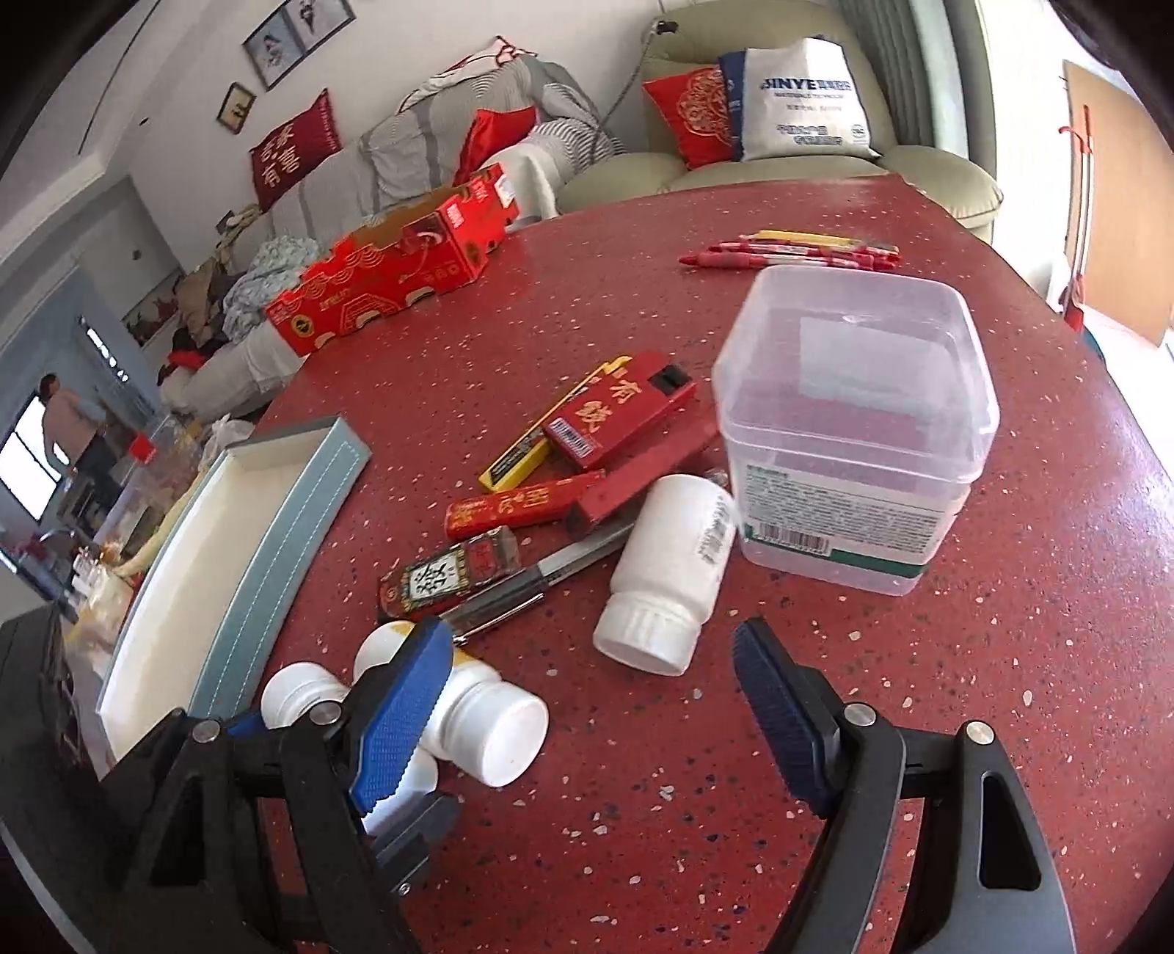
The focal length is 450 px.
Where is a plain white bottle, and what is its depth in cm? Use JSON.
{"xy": [666, 581], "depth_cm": 12.2}
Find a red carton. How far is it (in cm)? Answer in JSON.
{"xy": [434, 246], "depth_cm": 38.1}
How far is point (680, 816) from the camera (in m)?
0.11
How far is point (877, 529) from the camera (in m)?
0.10
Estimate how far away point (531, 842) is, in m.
0.11
